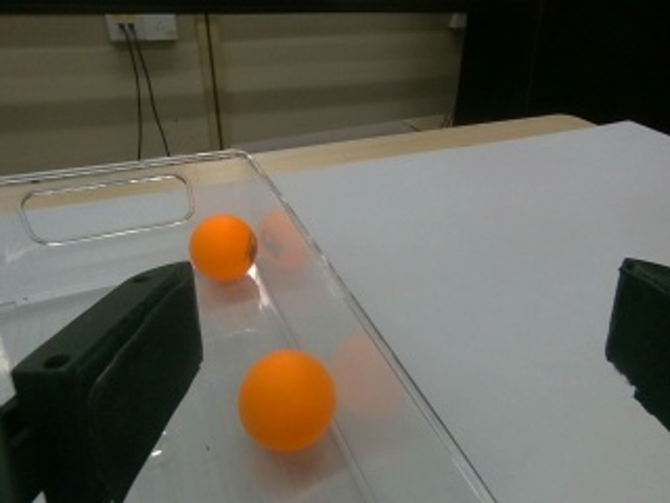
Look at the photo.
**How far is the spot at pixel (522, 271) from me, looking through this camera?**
0.317 meters

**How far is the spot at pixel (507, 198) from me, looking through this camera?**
0.407 meters

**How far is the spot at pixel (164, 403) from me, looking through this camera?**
0.078 meters

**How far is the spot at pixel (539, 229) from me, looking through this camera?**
0.363 meters

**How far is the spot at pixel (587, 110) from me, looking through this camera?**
1.172 meters

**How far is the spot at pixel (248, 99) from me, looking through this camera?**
1.491 meters

